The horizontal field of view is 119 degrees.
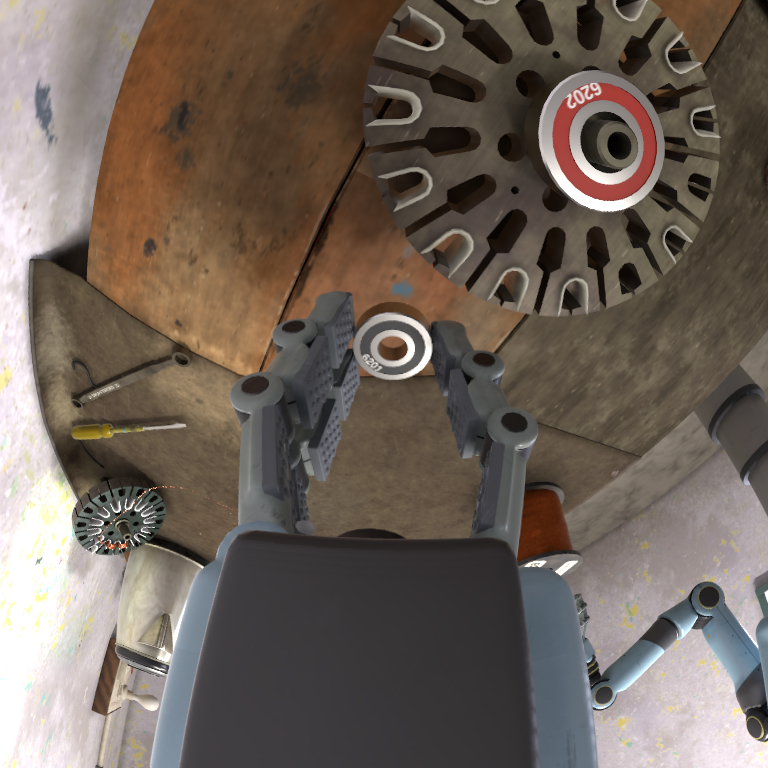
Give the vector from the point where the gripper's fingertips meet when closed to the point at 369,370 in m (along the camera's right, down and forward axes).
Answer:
(-0.009, 0.008, 0.007)

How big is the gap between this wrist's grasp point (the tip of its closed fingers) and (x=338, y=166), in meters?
0.10

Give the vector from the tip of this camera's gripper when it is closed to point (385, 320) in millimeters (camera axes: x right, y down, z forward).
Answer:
(-3, -11, -8)

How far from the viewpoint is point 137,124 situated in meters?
0.14

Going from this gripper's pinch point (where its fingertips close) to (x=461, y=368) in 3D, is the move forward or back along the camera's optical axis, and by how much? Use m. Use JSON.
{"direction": "back", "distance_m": 0.020}

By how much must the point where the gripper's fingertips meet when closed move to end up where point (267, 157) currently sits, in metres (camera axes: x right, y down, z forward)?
(-0.062, -0.100, 0.010)

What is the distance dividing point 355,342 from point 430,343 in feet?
0.10

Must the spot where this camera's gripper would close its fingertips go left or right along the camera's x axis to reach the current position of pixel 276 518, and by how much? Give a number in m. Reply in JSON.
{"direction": "left", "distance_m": 0.025}

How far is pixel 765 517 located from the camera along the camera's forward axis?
103.3 cm

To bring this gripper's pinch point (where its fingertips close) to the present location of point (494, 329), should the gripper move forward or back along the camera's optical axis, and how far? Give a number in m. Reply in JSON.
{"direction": "forward", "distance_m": 0.071}

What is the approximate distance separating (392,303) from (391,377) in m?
0.03

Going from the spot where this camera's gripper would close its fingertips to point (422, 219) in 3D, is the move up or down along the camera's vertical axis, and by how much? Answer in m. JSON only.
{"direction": "up", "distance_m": 0.035}

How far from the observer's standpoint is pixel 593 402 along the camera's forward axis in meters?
0.25

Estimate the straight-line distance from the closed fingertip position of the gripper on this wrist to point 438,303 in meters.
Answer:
0.07

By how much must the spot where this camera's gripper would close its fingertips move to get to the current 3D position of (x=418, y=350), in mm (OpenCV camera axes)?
(10, 0, 1)

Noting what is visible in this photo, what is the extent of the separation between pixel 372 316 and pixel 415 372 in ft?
0.10

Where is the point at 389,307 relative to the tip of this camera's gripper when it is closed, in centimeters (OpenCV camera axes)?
(-0.1, -1.6, -0.6)

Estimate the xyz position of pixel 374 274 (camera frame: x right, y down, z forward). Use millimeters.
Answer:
(-5, -60, 197)

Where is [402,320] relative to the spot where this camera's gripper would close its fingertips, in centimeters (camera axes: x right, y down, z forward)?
(0.3, -1.1, -0.8)

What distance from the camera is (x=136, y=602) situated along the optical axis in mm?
360
